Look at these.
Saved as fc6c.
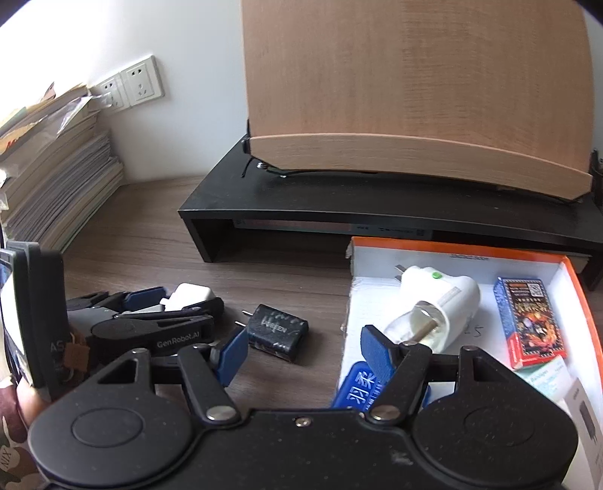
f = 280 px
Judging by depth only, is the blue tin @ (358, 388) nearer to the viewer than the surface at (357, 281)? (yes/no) yes
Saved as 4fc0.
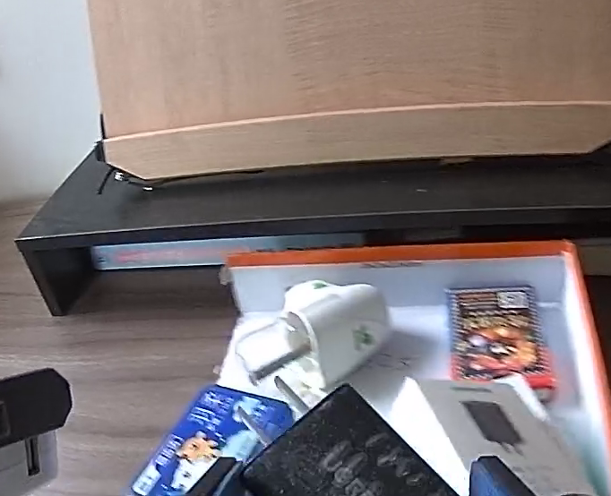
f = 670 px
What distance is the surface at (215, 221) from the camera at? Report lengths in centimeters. About 44.1 centimeters.
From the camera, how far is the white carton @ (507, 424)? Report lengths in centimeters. That's 26.8 centimeters.
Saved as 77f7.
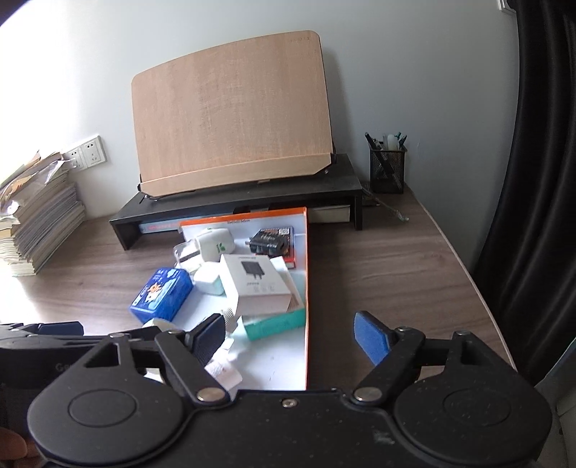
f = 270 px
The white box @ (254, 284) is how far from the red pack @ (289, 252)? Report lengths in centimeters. Approximately 12.5 centimeters.
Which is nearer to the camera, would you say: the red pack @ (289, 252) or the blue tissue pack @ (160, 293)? It looks like the blue tissue pack is nearer.
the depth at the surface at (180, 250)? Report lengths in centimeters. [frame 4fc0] Estimated at 52.4 centimeters.
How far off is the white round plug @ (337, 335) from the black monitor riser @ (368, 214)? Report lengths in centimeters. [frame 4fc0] Around 8.3 centimeters.
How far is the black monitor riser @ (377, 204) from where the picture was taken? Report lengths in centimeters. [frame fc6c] Its depth is about 22.6 centimeters.
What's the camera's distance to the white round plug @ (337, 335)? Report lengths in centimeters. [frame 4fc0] Estimated at 37.3 centimeters.
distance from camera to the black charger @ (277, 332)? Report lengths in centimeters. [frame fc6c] Close to 21.7 centimeters.
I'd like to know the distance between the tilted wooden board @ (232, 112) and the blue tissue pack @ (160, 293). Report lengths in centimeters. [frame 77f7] approx 32.7 centimeters
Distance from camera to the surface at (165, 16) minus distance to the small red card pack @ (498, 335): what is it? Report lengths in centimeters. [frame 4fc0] 8.4 centimeters.
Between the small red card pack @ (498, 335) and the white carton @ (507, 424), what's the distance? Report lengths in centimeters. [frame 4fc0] I get 11.5 centimeters.
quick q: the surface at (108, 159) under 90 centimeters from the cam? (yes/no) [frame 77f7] yes
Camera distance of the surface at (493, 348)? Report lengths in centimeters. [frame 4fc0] 36.9 centimeters, roughly.
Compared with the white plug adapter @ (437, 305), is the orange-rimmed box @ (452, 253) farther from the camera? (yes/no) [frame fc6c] yes
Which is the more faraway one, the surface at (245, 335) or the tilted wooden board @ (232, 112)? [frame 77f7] That would be the tilted wooden board @ (232, 112).
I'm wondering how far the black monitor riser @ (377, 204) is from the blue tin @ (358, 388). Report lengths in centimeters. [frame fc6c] Close to 14.6 centimeters.
